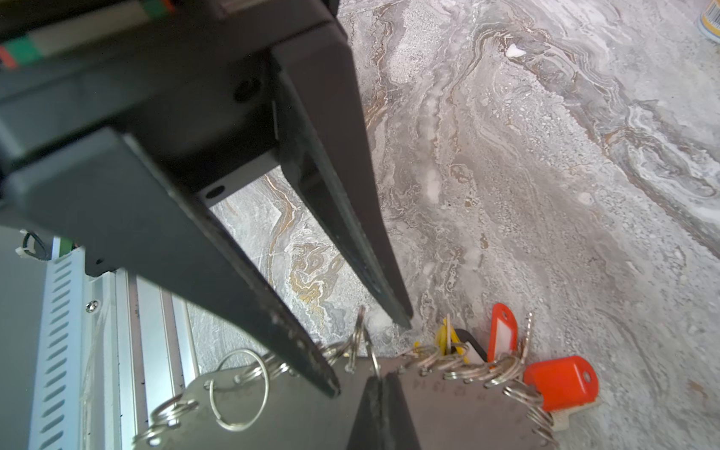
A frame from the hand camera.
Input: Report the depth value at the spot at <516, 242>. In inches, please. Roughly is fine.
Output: 8 inches.
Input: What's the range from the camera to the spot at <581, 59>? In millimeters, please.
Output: 264 millimeters.
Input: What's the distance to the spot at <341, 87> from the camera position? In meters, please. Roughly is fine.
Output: 0.07 meters.
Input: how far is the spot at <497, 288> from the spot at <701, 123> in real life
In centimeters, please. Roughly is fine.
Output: 21 centimeters.
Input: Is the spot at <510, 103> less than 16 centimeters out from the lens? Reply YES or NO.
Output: NO.
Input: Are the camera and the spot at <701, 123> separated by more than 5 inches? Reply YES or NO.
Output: YES.
